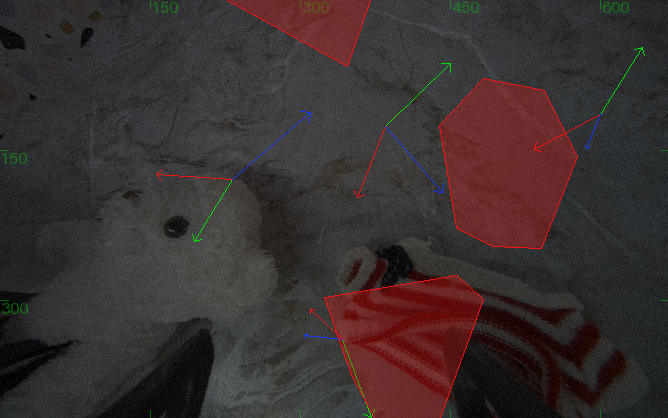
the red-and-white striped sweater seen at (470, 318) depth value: 181 millimetres.
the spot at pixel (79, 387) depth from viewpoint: 158 millimetres.
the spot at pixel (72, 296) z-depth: 170 millimetres.
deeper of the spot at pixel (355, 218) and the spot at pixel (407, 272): The spot at pixel (355, 218).
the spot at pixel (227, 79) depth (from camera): 352 millimetres.
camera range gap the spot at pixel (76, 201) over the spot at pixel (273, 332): 109 millimetres.
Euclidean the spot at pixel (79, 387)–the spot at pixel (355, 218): 235 millimetres.
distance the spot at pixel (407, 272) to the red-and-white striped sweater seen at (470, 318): 54 millimetres.
